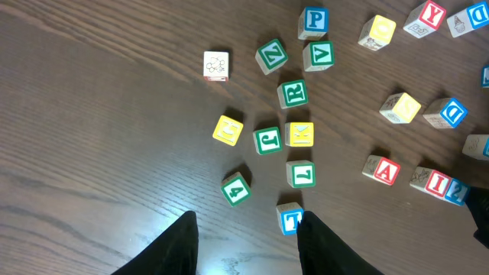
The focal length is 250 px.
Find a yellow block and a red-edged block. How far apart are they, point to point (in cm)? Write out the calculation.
Yellow block: pixel (226, 132), depth ≈ 30.6 cm
Red-edged block: pixel (438, 182), depth ≈ 32.7 cm
Gap across the image ≈ 28.8 cm
Depth gap = 32.7 − 30.6 = 2.1 cm
Distance = √(gap across the image² + depth gap²) = √(28.8² + 2.1²) = 28.9 cm
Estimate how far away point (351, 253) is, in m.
0.063
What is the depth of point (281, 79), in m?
0.339
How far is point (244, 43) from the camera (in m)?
0.334
